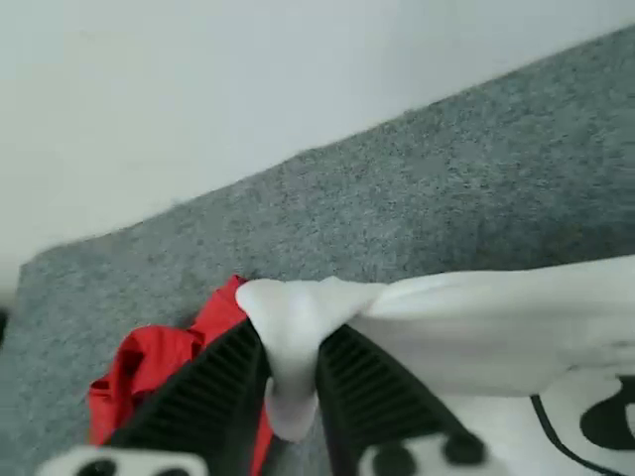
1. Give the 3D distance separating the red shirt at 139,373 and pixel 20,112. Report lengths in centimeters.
23.7 centimetres
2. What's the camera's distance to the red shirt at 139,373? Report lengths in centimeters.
34.4 centimetres
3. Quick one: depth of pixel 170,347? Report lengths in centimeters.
34.7 centimetres
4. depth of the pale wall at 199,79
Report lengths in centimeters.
37.9 centimetres
